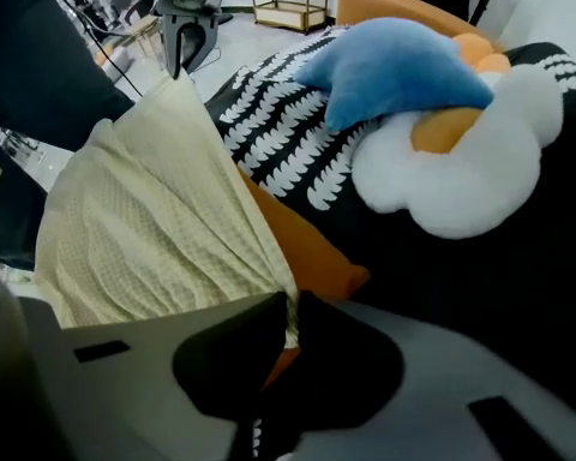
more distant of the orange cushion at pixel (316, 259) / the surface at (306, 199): surface at (306, 199)
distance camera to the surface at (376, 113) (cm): 21.5
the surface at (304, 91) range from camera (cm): 30.3
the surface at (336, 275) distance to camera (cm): 19.3
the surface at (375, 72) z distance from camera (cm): 18.6
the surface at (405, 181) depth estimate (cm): 19.9
